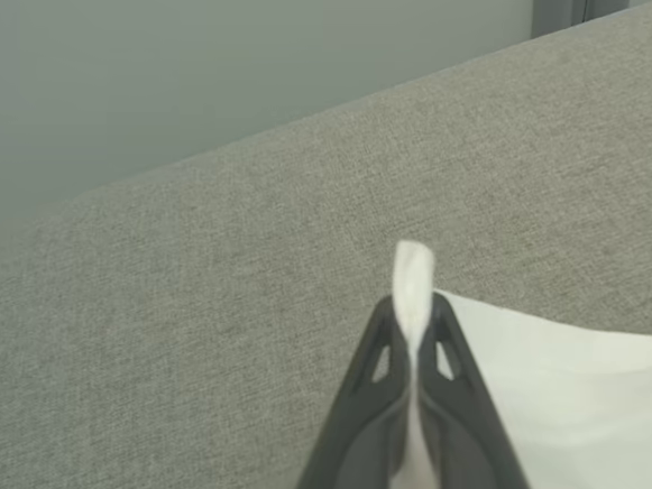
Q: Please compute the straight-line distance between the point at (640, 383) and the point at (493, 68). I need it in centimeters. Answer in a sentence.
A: From the point at (640, 383) to the point at (493, 68) it is 16.3 cm.
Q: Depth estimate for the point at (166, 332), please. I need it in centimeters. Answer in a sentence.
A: Looking through the camera, the point at (166, 332) is about 20.0 cm away.
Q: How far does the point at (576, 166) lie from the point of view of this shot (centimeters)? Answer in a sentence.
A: The estimated depth of the point at (576, 166) from the camera is 19.9 cm.
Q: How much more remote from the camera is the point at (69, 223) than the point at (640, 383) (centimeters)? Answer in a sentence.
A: Seen from the camera, the point at (69, 223) lies further off than the point at (640, 383) by about 11.5 cm.
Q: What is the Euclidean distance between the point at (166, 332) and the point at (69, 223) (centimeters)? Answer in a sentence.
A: The point at (166, 332) and the point at (69, 223) sit about 8.8 cm from each other.
